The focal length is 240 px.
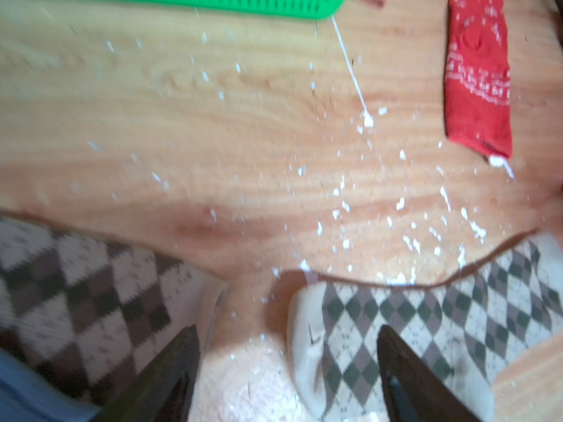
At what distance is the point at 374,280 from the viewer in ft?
0.590

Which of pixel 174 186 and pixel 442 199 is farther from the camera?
pixel 442 199

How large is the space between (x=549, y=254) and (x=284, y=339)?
0.281 m

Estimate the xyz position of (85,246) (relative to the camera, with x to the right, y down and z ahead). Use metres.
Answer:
(-0.109, 0.018, 0.133)

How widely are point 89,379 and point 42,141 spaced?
127mm

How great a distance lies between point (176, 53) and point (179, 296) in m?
0.159

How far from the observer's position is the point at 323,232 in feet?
0.577

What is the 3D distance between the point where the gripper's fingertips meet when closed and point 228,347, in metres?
0.065

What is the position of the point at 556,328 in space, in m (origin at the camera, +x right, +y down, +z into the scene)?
(0.249, 0.100, 0.214)

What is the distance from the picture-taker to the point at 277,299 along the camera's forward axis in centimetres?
15.8

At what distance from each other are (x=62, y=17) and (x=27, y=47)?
0.029 meters

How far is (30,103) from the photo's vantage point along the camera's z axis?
5.55 inches

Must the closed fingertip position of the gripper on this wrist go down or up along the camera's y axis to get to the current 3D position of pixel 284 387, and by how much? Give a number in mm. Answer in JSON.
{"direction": "down", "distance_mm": 54}

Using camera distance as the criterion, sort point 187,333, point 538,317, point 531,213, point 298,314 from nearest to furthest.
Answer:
point 187,333 → point 298,314 → point 538,317 → point 531,213

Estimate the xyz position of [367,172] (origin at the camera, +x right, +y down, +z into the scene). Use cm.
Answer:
(7.2, -3.0, 19.6)

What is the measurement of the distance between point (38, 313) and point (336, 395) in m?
0.167

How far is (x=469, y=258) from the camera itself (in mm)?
208

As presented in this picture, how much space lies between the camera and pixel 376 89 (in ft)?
0.714

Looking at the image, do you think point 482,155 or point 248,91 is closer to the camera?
point 248,91

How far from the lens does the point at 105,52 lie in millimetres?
158

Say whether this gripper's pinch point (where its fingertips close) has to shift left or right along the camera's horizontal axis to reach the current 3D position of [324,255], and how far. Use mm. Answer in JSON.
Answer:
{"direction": "right", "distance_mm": 31}

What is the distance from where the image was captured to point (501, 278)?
0.212m

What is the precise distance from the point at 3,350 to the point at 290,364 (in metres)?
0.144

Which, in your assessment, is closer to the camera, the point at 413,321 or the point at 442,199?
the point at 413,321

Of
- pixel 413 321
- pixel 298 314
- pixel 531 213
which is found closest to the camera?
pixel 298 314

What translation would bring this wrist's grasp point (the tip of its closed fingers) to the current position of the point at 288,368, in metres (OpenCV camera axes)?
(0.003, 0.045, 0.055)

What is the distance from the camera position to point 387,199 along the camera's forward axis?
0.645 feet
